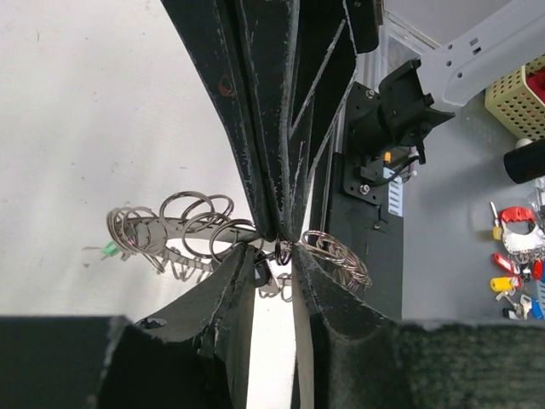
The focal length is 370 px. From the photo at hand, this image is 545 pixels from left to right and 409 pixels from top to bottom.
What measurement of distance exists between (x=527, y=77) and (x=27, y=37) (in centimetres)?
90.6

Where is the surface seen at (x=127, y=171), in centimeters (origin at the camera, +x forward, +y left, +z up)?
(38.1, 14.9, 3.4)

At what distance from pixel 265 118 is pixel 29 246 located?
303mm

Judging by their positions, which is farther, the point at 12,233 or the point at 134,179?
the point at 134,179

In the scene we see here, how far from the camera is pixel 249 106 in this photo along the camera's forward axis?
11.5cm

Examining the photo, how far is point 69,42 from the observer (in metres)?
0.395

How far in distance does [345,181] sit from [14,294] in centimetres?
39.3

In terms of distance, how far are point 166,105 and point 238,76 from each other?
341 millimetres

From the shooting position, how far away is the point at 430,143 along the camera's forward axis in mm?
641

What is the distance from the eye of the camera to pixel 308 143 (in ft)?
0.460

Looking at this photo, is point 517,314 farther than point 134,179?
Yes

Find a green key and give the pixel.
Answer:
(109, 249)

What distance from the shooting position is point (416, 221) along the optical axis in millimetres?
566

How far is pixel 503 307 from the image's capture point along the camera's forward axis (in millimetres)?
603

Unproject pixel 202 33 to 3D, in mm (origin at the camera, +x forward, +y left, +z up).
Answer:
(109, 21, 50)

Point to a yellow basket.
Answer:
(536,94)

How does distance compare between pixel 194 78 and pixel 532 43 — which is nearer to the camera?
pixel 532 43

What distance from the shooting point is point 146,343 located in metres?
0.034

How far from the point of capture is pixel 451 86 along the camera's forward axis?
1.323ft
